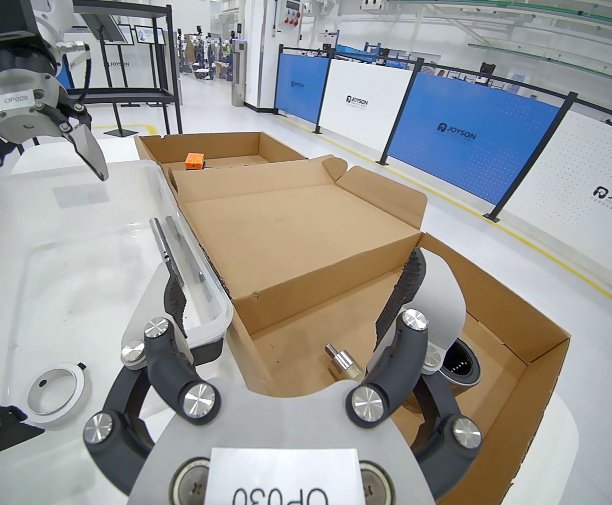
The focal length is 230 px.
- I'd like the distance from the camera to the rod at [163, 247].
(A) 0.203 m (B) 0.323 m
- B
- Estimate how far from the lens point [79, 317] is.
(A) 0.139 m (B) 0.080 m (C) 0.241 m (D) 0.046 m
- C
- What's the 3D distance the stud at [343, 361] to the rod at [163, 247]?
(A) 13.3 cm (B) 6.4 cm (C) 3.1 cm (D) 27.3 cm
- D
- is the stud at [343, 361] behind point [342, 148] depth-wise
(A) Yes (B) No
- B
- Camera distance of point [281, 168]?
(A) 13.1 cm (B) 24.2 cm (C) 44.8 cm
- C
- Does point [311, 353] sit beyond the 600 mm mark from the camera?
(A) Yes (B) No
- B
